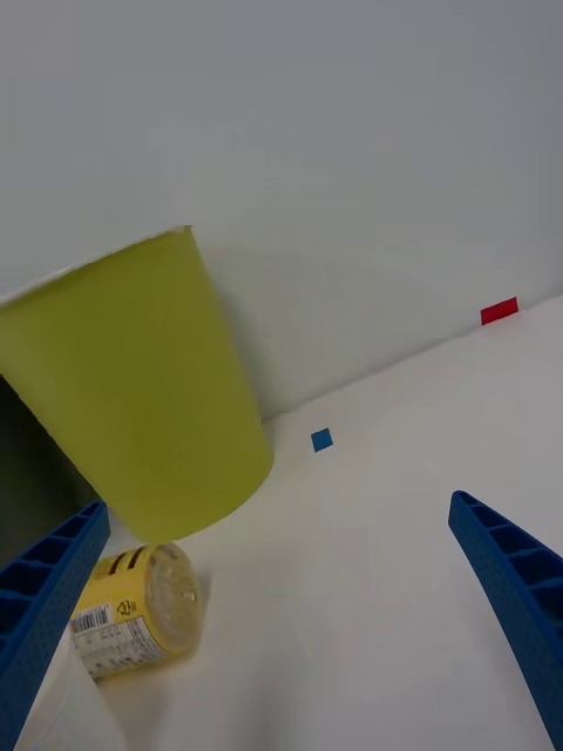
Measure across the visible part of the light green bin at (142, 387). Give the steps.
Physical span ≈ 16.4 cm
Edge pixels: (51, 436), (237, 358)
Apparent span = √((237 - 51)² + (436 - 358)²) = 202 px
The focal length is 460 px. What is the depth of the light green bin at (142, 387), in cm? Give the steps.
Depth = focal length · physical span / apparent span = 460 · 16.4 / 202 = 37.3 cm
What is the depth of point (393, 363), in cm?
54.0
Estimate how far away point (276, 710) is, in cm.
21.8
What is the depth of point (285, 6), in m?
0.42
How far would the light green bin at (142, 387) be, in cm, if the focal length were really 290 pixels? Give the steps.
Depth = focal length · physical span / apparent span = 290 · 16.4 / 202 = 23.5 cm
